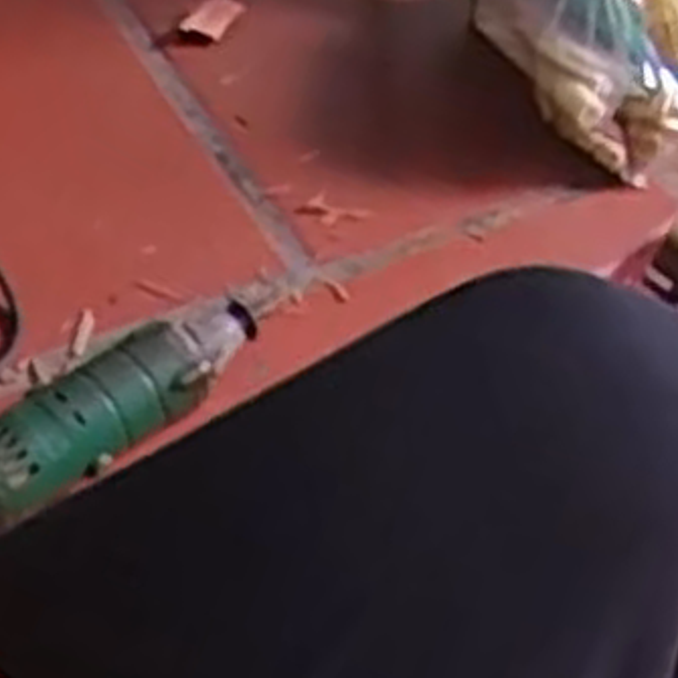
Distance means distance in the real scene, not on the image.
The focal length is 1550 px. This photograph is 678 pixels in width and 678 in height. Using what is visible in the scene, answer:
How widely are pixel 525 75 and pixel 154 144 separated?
243 mm

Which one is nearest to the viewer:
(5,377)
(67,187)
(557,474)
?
(557,474)

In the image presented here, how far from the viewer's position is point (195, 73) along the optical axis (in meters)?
1.043

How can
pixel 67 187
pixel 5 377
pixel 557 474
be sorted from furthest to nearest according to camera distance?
pixel 67 187, pixel 5 377, pixel 557 474

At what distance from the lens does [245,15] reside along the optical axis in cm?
111.5

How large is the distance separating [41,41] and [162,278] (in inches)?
8.69

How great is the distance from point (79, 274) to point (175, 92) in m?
0.176

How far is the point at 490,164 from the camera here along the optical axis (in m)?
1.052

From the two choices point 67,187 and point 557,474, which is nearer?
point 557,474

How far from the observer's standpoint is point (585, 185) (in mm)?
1025

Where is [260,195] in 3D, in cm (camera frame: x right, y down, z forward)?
(-4.9, -8.9, 97.8)

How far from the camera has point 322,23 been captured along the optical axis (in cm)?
108.9

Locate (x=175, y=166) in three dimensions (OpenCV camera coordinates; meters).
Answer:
(-0.104, -0.108, 1.000)

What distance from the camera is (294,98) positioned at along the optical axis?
113.1 centimetres

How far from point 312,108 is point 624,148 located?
234 mm

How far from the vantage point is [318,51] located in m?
1.105

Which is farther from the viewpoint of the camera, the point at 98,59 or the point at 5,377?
the point at 98,59

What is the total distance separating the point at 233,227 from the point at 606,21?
26.7 centimetres

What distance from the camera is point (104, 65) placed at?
103.9 centimetres

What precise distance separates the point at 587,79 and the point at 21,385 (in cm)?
40.9

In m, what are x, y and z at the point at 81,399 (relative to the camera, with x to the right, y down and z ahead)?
(-0.132, 0.031, 0.799)

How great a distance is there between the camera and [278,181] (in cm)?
97.5
